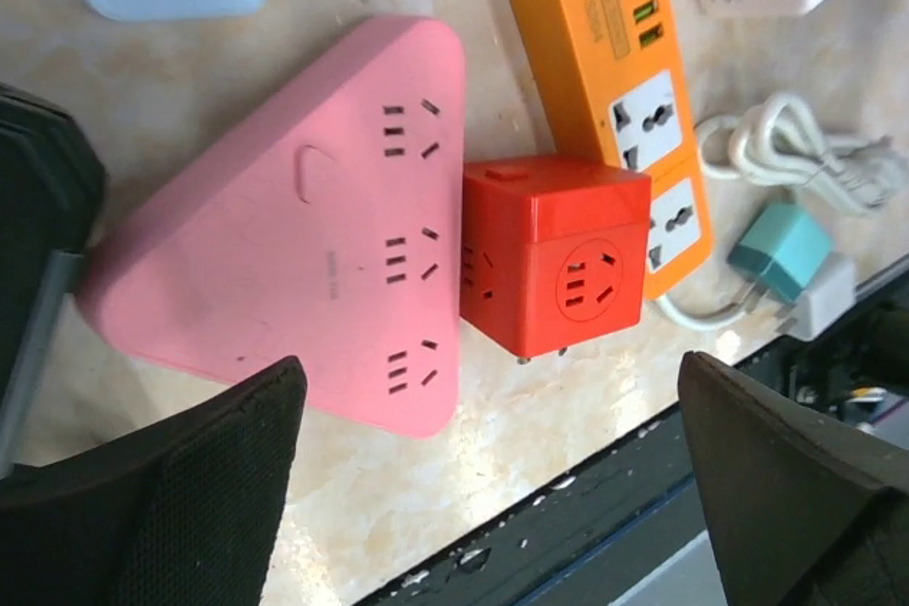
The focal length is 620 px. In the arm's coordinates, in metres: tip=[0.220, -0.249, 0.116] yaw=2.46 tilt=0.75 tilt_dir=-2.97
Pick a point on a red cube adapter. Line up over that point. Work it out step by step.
Red cube adapter: pixel (555, 207)
Spot straight below the gripper: (383, 287)
Error right in the picture: about 0.051 m
Error up in the picture: about 0.026 m
Picture right, in the arm's axes = (cos(yaw), sin(yaw)) = (cos(2.46), sin(2.46)) = (-0.777, 0.630)
Picture up, in the arm's axes = (-sin(yaw), cos(yaw)) = (-0.630, -0.777)
Move = error right * picture right + error up * picture up = 0.051 * (-0.777, 0.630) + 0.026 * (-0.630, -0.777) = (-0.056, 0.012) m
Goal = tip + move = (0.220, -0.249) + (-0.056, 0.012) = (0.164, -0.237) m
Distance to move = sqrt((-0.056)^2 + 0.012^2) = 0.057 m
Lined up before the move (within 0.02 m)? 0.057 >= 0.02, so no
